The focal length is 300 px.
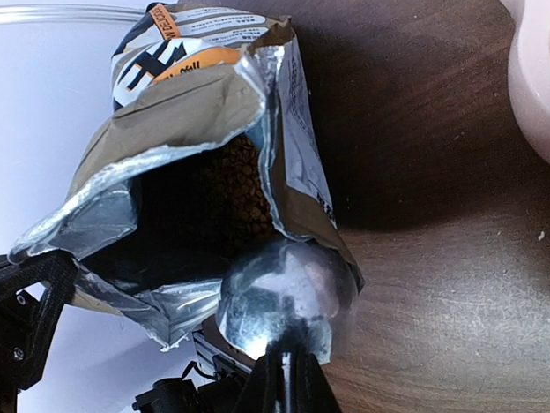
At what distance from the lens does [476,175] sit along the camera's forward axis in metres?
0.131

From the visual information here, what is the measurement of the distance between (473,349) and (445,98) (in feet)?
0.477

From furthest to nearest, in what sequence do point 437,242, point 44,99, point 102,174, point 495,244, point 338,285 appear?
point 44,99 → point 437,242 → point 495,244 → point 338,285 → point 102,174

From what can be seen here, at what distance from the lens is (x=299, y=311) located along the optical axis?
9.4 centimetres

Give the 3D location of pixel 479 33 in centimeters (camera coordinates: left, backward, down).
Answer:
(-10.9, -11.5, -9.3)

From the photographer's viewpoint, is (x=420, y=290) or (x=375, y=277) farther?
(x=375, y=277)

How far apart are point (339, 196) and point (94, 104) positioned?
0.547 meters

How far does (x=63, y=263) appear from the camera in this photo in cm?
11.7

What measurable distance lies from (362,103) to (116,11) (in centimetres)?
67.2

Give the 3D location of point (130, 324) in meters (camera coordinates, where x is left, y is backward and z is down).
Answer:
(0.279, -0.502, 0.227)

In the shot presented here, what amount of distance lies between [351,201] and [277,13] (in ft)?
0.654

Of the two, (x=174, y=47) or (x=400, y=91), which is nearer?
(x=174, y=47)

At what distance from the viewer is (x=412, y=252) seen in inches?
6.64

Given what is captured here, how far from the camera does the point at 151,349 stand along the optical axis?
515 mm

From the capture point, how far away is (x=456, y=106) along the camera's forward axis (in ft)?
0.446

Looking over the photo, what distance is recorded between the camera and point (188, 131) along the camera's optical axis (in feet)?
0.237

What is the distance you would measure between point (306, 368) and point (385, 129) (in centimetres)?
15.1

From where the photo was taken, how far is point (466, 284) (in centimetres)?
13.9

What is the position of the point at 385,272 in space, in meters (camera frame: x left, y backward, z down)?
(-0.073, -0.186, 0.044)

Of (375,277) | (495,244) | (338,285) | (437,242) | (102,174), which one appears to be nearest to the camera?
(102,174)

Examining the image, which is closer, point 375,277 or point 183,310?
point 183,310

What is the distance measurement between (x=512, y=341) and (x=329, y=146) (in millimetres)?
180

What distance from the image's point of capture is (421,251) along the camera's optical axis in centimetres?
16.3
